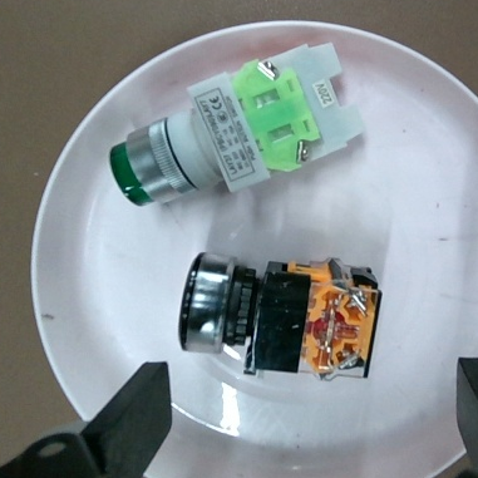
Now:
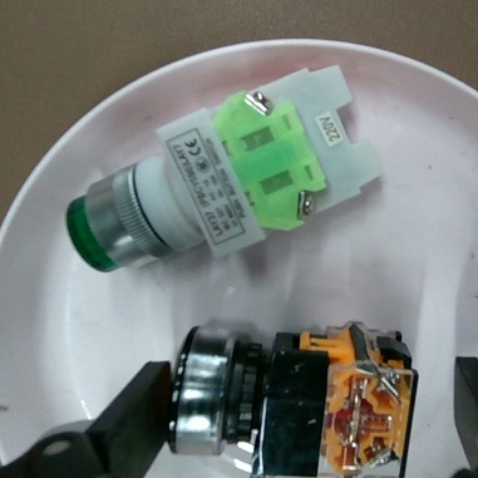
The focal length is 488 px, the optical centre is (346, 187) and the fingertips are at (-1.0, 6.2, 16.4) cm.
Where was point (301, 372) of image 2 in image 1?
[288, 287]
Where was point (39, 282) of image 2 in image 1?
[80, 218]
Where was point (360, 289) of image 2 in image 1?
[340, 229]
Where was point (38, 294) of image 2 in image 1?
[79, 227]
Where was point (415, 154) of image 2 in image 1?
[392, 120]
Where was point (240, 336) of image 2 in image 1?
[238, 263]
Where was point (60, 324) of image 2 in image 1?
[95, 254]
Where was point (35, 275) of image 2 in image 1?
[78, 211]
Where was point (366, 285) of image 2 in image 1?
[346, 226]
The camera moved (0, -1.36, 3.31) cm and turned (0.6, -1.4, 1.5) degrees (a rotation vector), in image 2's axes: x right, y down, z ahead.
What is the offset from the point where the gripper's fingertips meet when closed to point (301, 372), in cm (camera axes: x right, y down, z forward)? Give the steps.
Same point in image 1: (288, 287)
Lens distortion: small
Without the rotation = (288, 287) rotated by (-0.6, 1.4, -1.5) degrees = (303, 293)
Shift in y = 293 - 372 = -79 px
Pixels from centre = 293 - 187 = 106 px
Depth = (focal length * move down - pixels from centre * move ahead) / shift = (488 * (-1.36) - 106 * 3.31) / (-79) = (-663.68 - 350.86) / (-79) = -1014.54 / (-79) = 12.8 cm
Right of the camera = (x - centre x) * depth / focal length = (301 - 346) * 12.8 / 488 = -1.2 cm
Down from the camera = (y - centre y) * depth / focal length = (372 - 187) * 12.8 / 488 = 4.9 cm
From the fingertips = (right, down, depth) - fingertips = (-1.2, 4.9, 12.8) - (-1.0, 6.2, 16.4) = (-0.2, -1.3, -3.6) cm
Between the fingers? maybe
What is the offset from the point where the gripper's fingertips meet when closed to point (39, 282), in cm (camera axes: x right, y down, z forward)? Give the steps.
Same point in image 1: (80, 218)
Lens distortion: small
Without the rotation = (80, 218) rotated by (-0.6, 1.4, -1.5) degrees = (96, 229)
Shift in x = 96 - 39 = 57 px
Pixels from centre = 96 - 346 = -250 px
Depth = (focal length * move right - pixels from centre * move ahead) / shift = (488 * 0 - (-250) * 3.31) / 57 = (0 - (-827.5)) / 57 = 827.5 / 57 = 14.5 cm
Right of the camera = (x - centre x) * depth / focal length = (39 - 346) * 14.5 / 488 = -9.1 cm
Down from the camera = (y - centre y) * depth / focal length = (282 - 187) * 14.5 / 488 = 2.8 cm
From the fingertips = (right, down, depth) - fingertips = (-9.1, 2.8, 14.5) - (-1.0, 6.2, 16.4) = (-8.1, -3.4, -1.9) cm
Between the fingers? no
